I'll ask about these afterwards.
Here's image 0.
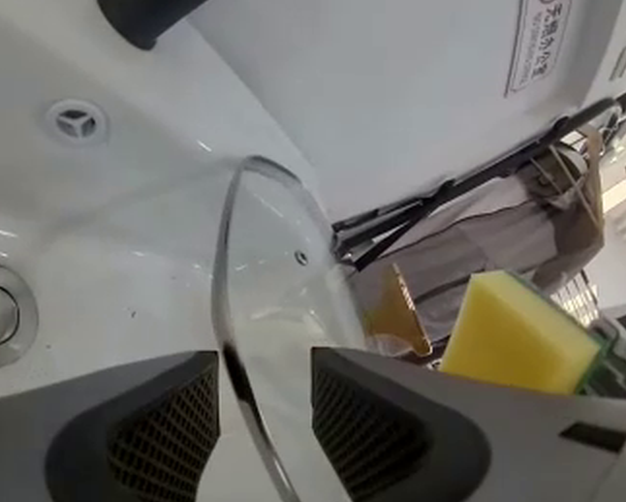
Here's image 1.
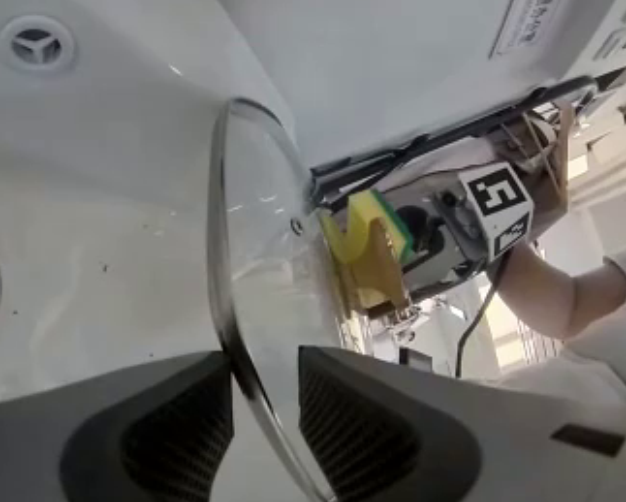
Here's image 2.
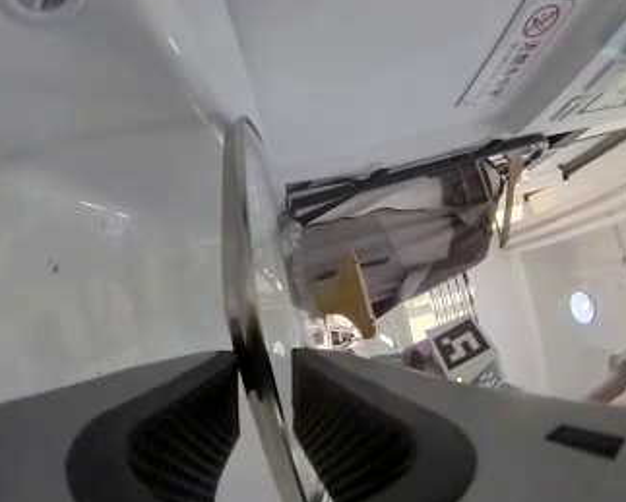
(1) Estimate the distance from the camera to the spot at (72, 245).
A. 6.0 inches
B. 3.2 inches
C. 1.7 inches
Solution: A
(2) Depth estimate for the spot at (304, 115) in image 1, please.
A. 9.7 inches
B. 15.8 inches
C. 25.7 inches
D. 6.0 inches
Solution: B
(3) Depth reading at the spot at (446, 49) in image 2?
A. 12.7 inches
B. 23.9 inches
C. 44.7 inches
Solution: A
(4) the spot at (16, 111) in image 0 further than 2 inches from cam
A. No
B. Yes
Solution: B
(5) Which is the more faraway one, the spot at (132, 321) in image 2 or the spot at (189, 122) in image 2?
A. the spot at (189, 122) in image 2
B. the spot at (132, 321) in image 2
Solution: B
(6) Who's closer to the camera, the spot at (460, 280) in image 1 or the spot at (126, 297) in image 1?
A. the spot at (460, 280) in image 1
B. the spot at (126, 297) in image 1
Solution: B
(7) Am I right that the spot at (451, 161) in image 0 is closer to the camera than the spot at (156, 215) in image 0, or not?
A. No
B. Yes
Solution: A
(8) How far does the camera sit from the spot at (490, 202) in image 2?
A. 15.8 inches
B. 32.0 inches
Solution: B
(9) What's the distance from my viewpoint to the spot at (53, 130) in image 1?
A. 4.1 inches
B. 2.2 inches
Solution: A
